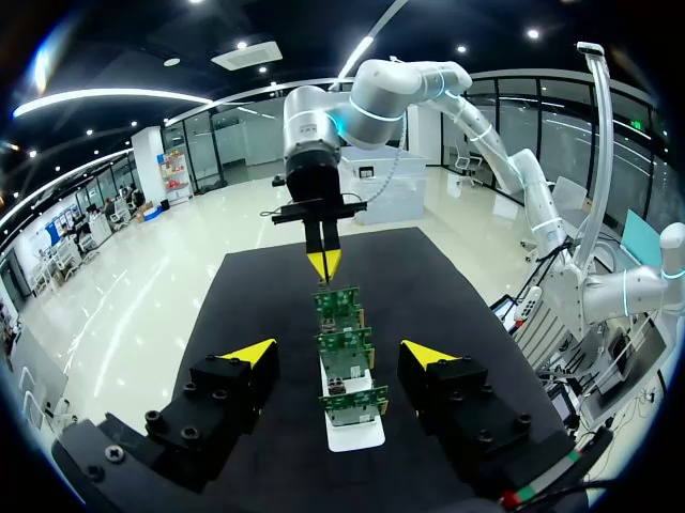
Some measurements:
Farther one, pixel (434,195) or pixel (277,338)?
A) pixel (434,195) B) pixel (277,338)
A
Farther one, pixel (493,158) or pixel (445,162)?
A) pixel (445,162) B) pixel (493,158)
A
Farther one, pixel (329,252) or pixel (454,179)?
A) pixel (454,179) B) pixel (329,252)
A
What is the depth value of pixel (318,416)?
A) 19.0 centimetres B) 28.3 centimetres C) 42.4 centimetres
B
Estimate the distance that separates pixel (277,338) and pixel (329,252).
A) 11.4 centimetres B) 23.3 centimetres
B
